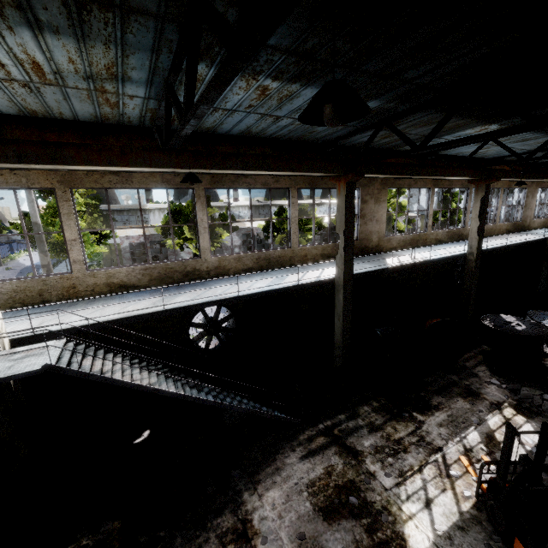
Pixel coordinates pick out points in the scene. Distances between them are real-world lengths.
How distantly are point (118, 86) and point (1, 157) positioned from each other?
2.79 meters

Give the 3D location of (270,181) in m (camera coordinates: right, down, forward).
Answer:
(-0.16, -3.81, 11.34)

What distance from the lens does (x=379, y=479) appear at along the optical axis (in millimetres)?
6918

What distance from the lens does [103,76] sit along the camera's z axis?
18.8 feet

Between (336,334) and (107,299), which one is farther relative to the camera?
(336,334)

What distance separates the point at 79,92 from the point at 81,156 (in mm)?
1804

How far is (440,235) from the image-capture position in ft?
57.6

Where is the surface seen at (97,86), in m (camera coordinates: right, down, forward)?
(-3.95, -4.20, 6.12)

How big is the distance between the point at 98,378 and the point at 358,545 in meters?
6.30

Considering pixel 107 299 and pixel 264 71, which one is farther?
pixel 107 299

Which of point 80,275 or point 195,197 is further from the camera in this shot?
point 195,197

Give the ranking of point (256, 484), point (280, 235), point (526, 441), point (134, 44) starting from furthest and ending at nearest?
point (280, 235)
point (526, 441)
point (256, 484)
point (134, 44)

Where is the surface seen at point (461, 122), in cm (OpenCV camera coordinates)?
(701, -564, 1022)

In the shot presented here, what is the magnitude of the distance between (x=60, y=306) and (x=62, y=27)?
725 cm

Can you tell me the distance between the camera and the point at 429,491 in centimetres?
661

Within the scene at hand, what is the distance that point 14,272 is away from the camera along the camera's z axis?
37.2m

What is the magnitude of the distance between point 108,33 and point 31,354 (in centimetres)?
608

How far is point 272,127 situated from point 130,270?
7.03m

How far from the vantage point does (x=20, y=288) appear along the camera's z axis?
322 inches

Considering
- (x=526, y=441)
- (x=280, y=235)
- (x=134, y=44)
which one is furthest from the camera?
(x=280, y=235)

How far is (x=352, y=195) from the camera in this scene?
959 centimetres

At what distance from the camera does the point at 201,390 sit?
7.17 metres

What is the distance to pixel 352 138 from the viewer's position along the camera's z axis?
38.1 ft
